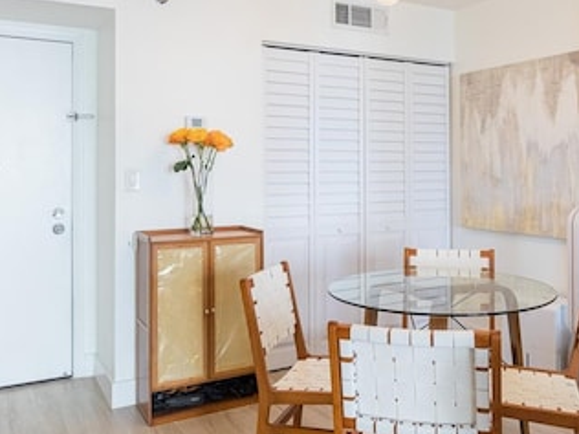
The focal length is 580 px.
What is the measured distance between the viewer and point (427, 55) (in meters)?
4.18

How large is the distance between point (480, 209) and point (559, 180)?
2.35 ft

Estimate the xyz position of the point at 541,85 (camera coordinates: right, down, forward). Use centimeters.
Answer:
(162, -84, 354)

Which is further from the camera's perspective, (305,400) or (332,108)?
(332,108)

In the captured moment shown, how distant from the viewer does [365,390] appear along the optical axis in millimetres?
1773

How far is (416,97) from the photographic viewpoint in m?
4.26

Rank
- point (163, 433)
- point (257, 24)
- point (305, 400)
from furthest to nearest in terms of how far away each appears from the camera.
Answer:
point (257, 24)
point (163, 433)
point (305, 400)

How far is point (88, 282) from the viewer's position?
151 inches

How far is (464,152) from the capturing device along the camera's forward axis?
4.23 m

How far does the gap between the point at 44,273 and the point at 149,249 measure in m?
0.98

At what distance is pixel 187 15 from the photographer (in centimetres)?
342

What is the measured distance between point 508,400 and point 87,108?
295 centimetres

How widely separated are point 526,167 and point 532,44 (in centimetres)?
81

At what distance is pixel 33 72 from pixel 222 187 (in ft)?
4.36

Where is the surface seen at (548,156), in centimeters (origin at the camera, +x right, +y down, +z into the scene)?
(164, -38, 353)

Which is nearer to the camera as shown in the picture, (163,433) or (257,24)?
(163,433)

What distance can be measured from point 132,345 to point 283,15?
218cm

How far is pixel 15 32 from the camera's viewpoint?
356 cm

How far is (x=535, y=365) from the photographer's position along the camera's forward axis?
3270mm

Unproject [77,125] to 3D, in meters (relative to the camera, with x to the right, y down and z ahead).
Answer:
(-1.30, -0.58, 3.75)

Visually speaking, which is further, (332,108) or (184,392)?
(332,108)

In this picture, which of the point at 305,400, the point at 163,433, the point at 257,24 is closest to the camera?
the point at 305,400

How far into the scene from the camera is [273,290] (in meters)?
2.58
